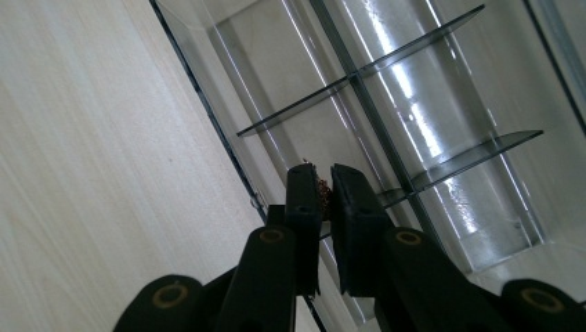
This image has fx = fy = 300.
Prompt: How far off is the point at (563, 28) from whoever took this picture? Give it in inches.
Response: The depth is 5.7 in.

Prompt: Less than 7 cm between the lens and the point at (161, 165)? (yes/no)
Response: No.

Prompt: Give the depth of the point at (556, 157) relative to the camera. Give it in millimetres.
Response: The depth is 150 mm.

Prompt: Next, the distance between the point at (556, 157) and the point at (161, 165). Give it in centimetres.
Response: ~20.6 cm

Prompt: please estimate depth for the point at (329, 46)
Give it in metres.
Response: That's 0.153 m.

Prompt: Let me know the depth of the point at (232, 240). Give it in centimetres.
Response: I'd say 16.7 cm.

